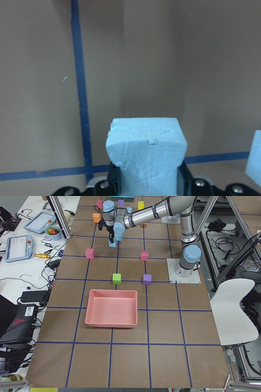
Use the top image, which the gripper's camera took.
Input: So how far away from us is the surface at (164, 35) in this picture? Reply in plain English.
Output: Its depth is about 21.9 centimeters.
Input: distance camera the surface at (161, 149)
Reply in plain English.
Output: Maybe 13.5 centimeters.
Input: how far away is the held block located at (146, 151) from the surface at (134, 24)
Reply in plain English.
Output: ~14.5 centimeters
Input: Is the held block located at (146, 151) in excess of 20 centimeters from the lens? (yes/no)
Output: No
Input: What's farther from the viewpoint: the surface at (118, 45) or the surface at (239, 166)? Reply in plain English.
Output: The surface at (239, 166) is farther.
